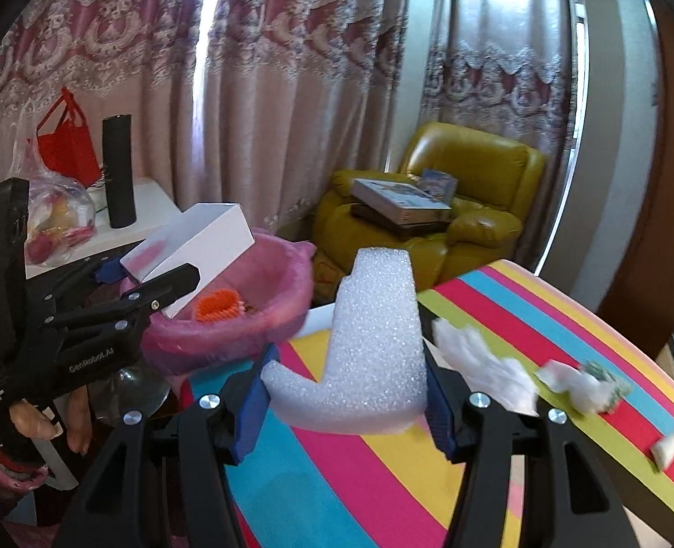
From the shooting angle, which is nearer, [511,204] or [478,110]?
[511,204]

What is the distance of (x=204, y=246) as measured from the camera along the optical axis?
0.549ft

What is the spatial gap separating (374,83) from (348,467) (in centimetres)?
169.8

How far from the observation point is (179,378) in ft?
0.745

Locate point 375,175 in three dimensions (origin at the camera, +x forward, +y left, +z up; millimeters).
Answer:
(1412, -204, 520)

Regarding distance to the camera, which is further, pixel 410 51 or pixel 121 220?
pixel 410 51

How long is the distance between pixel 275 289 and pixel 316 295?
91.7 centimetres

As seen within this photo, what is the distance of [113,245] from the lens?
1.334 ft

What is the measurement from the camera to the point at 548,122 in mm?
1111

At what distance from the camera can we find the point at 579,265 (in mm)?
1081

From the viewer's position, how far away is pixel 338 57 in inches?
42.64

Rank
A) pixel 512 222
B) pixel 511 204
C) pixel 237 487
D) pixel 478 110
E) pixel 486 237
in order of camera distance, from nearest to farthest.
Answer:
1. pixel 237 487
2. pixel 486 237
3. pixel 512 222
4. pixel 511 204
5. pixel 478 110

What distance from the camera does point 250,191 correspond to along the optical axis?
1.141m

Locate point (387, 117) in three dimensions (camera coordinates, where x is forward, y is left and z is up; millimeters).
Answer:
(1438, -290, 917)

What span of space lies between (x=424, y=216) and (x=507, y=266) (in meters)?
0.674

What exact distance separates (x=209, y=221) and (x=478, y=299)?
363 millimetres

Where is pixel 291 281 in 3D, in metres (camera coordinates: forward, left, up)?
(0.298, 0.049, -0.008)

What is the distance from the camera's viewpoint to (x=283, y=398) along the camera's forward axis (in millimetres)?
90

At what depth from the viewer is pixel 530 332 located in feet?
1.017

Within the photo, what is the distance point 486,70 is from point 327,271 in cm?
167.1

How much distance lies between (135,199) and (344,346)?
0.806 m

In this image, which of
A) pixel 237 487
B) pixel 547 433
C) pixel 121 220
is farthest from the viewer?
pixel 121 220
